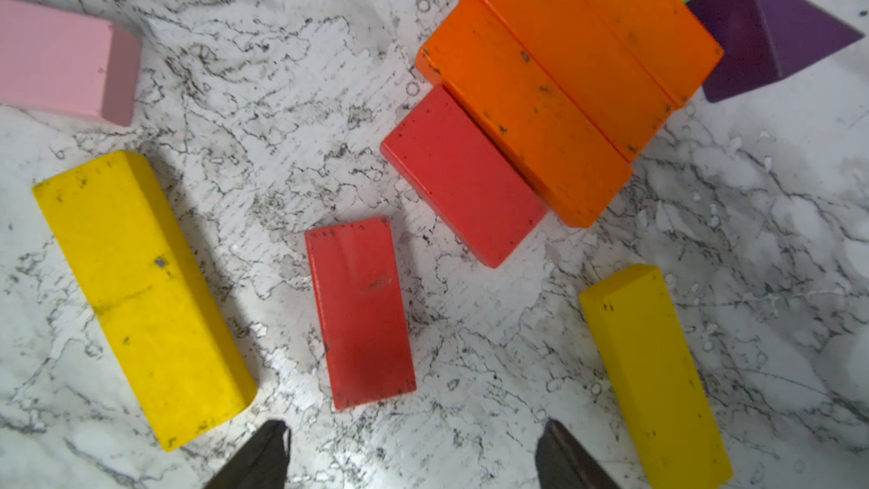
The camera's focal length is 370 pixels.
The end effector reaches the loose red block with its fingertips after moving 0.021 m left, 0.007 m up and 0.044 m forward.
Viewed through the wrist-mounted camera, the orange bars are displaced vertically from the gripper's boresight by 0.078 m up.
The left-right offset of the orange bars with respect to the end effector is 0.056 m right.
